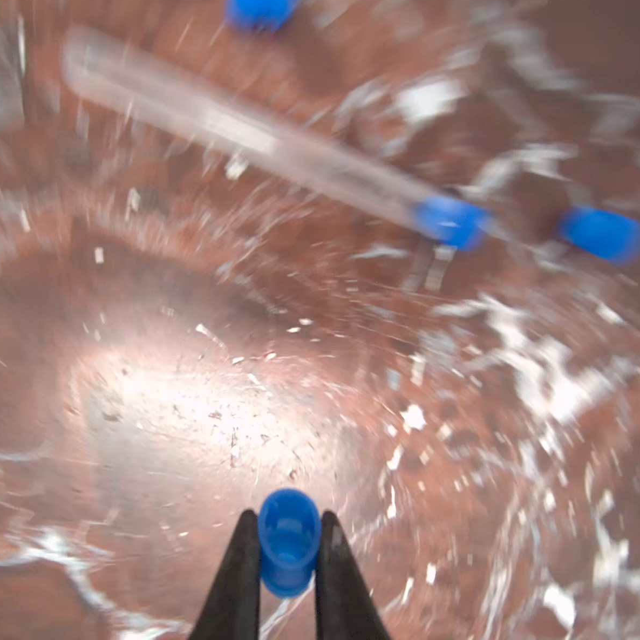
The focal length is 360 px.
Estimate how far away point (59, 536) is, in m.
0.174
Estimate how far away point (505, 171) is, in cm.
14.8
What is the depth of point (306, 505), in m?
0.088
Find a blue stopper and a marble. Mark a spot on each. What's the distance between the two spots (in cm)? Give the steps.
Blue stopper: at (287, 519), depth ≈ 8.8 cm
Marble: at (97, 339), depth ≈ 15.6 cm
Offset in the image plane ≈ 8.9 cm
Depth offset = 15.6 - 8.8 = 6.8 cm
Total distance = sqrt(offset in the image plane^2 + depth offset^2) = sqrt(8.9^2 + 6.8^2) = 11.2 cm
